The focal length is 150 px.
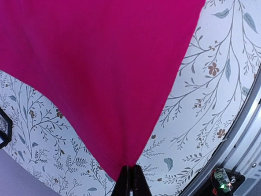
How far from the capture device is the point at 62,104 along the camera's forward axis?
214 mm

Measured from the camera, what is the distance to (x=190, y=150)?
20.1 cm

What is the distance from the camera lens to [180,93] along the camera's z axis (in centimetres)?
18.5

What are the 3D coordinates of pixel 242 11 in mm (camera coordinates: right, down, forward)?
(152, -117, 141)

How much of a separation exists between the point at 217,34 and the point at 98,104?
0.592ft

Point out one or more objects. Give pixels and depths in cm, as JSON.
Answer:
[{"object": "fabric", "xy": [101, 70], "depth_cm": 18.3}]

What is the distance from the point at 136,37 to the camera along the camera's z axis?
0.166 metres

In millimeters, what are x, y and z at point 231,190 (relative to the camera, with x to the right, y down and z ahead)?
(176, 163, 189)

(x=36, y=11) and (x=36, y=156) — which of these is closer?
(x=36, y=11)

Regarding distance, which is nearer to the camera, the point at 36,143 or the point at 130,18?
the point at 130,18

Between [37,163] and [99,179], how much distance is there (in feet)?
0.523

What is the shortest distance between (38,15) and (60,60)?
0.288 ft

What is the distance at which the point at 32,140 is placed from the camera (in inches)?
10.37

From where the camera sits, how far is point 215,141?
0.624ft

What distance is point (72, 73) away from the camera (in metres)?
0.190

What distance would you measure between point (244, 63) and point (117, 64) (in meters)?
0.170

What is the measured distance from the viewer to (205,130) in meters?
0.190

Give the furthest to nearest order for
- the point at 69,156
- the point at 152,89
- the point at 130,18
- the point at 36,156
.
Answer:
1. the point at 36,156
2. the point at 69,156
3. the point at 152,89
4. the point at 130,18
